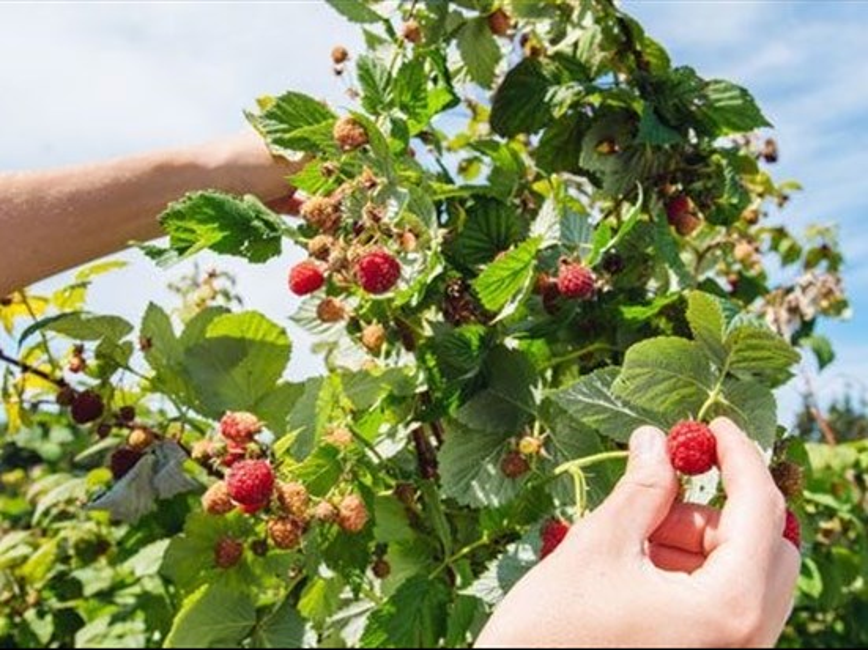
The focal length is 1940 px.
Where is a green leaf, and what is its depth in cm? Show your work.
Pixel: (218, 228)
Endpoints: (142, 246), (282, 225)
Size in the image = sqrt((282 - 142)**2 + (246 - 225)**2) = 142 px
Actual size ~ 6.1 cm
Depth = focal length * actual size / size in the image = 1940 * 6.1 / 142 = 83.3 cm
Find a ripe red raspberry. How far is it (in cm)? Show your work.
Pixel: (251, 483)
Endpoints: (251, 461), (251, 512)
Size in the image = 512 - 461 = 51 px
Actual size ~ 2.0 cm
Depth = focal length * actual size / size in the image = 1940 * 2.0 / 51 = 76.1 cm
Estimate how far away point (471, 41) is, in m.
0.986
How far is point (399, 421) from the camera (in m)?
0.866
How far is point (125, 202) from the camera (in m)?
0.963
